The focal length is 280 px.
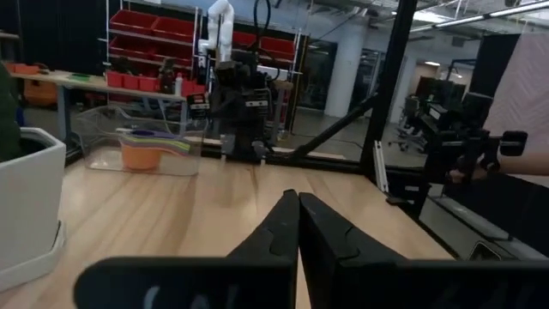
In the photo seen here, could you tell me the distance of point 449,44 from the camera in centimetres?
463.8

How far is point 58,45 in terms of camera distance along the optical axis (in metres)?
3.50

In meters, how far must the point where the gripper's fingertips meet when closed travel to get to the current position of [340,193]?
0.58

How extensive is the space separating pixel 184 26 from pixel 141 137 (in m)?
3.58

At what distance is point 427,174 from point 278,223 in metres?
0.96

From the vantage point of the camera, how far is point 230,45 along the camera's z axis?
231.5 centimetres

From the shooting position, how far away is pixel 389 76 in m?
0.75

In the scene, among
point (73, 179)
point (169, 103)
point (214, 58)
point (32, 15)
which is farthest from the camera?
point (32, 15)

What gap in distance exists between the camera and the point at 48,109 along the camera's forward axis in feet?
12.16

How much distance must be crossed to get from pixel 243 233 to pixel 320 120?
4.49 meters

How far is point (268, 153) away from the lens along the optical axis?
2.658 feet

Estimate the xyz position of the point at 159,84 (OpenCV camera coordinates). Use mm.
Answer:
(-1168, -726, 2761)

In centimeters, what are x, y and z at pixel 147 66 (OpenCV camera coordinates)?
(-159.5, -112.2, 341.4)

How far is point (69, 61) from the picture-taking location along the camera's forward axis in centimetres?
354.4

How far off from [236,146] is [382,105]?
16.62 inches

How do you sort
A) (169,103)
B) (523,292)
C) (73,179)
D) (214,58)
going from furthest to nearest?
(169,103)
(214,58)
(73,179)
(523,292)

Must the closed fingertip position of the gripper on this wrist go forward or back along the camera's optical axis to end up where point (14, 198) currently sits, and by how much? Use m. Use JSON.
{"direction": "forward", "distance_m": 0.148}

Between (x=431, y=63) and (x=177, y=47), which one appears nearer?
(x=177, y=47)

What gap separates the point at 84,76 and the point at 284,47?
2.42 m

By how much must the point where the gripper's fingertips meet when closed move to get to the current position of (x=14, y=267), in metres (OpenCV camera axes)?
(-0.276, 0.093, 0.171)

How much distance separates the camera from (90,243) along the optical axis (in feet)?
1.19

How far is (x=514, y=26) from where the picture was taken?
14.181ft

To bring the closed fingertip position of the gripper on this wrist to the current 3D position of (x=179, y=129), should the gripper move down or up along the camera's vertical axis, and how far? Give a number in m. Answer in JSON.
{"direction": "up", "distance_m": 0.080}

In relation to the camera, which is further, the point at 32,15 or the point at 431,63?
the point at 431,63

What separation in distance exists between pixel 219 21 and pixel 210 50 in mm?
245

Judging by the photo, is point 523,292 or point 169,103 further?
point 169,103

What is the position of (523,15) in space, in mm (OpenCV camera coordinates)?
(3809, -2175, 4240)
